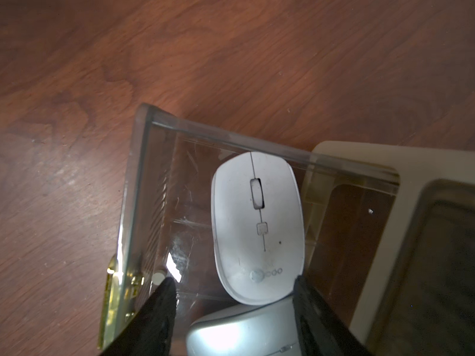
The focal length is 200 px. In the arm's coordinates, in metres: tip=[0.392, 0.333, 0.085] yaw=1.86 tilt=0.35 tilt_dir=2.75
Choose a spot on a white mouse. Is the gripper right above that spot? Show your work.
White mouse: at (258, 234)
Where the gripper would land: (234, 271)
Offset right in the picture: about 0.014 m
Offset up in the picture: about 0.019 m
Picture right, in the arm's axes = (cos(yaw), sin(yaw)) = (cos(1.86), sin(1.86)) = (-0.285, 0.958)
Picture up, in the arm's axes = (-sin(yaw), cos(yaw)) = (-0.958, -0.285)
Move = offset right * picture right + offset up * picture up = 0.014 * (-0.285, 0.958) + 0.019 * (-0.958, -0.285) = (-0.022, 0.008) m
New position = tip + move = (0.392, 0.333) + (-0.022, 0.008) = (0.370, 0.341) m
Length of the move = sqrt((-0.022)^2 + 0.008^2) = 0.023 m
Lined up (within 0.02 m)? 0.023 >= 0.02, so no
